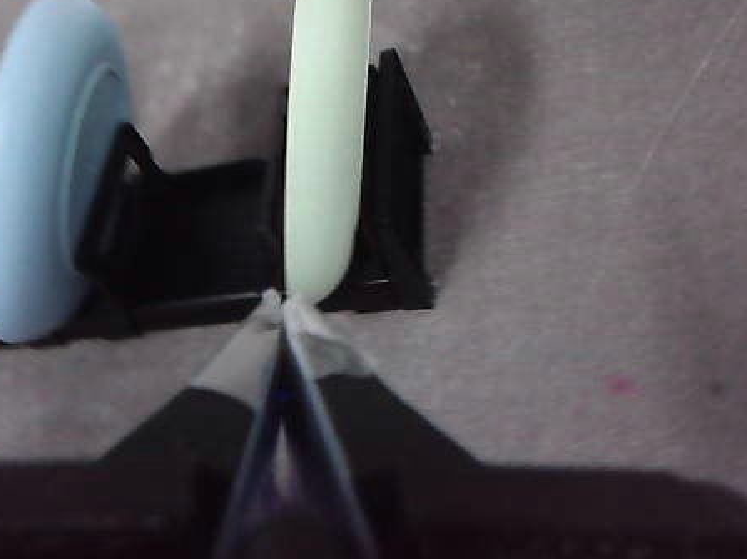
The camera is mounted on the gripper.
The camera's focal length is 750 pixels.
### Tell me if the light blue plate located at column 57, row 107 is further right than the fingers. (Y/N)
N.

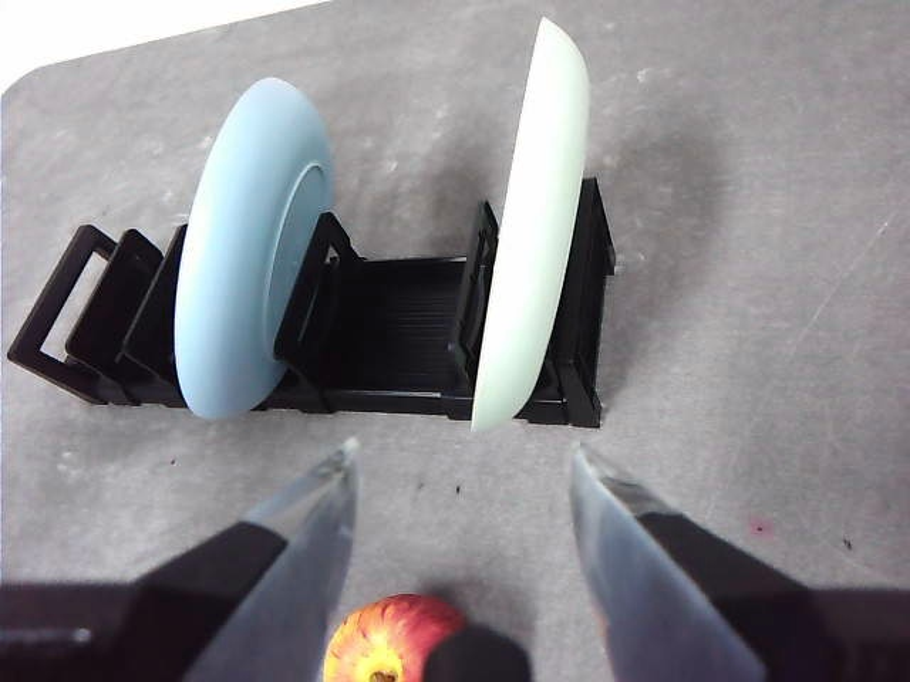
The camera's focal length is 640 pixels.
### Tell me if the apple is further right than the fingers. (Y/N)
N.

